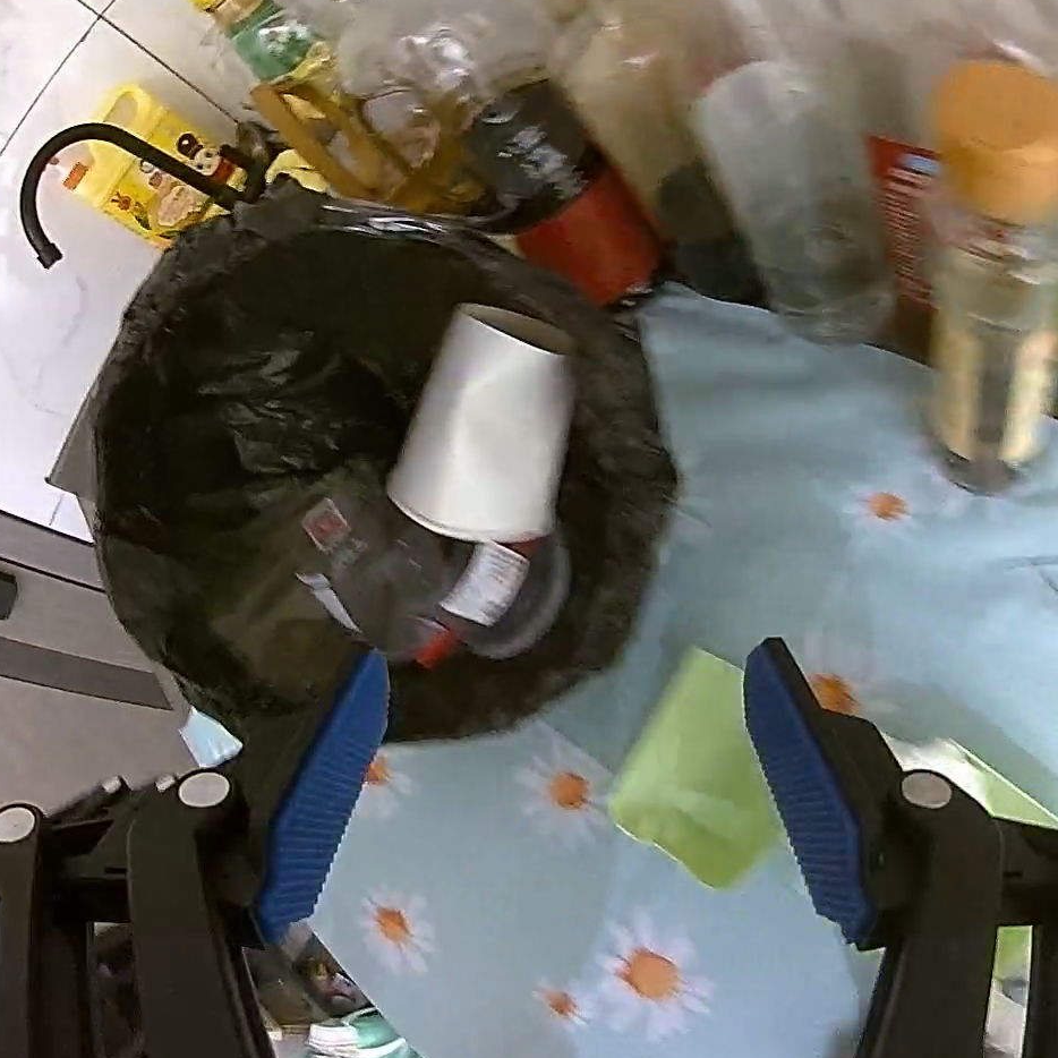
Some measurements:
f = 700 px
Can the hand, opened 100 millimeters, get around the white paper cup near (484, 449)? Yes
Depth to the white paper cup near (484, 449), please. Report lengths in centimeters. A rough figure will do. ~29 centimeters
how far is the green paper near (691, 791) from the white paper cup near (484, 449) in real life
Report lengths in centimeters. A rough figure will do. ~17 centimeters
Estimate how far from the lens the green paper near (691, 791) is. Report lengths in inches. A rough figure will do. ~10 inches
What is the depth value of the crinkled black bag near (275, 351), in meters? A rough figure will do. ~0.33 meters
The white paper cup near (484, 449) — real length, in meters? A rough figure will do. ~0.10 meters
